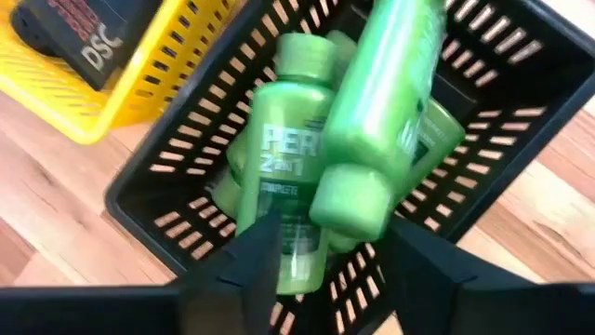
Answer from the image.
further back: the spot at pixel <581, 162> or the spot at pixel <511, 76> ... The spot at pixel <581, 162>
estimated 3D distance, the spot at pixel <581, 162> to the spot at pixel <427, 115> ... 8.7 cm
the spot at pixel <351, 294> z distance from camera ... 12.8 cm
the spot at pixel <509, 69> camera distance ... 12.0 cm
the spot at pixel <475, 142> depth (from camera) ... 12.9 cm
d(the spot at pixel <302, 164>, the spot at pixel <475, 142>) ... 7.7 cm
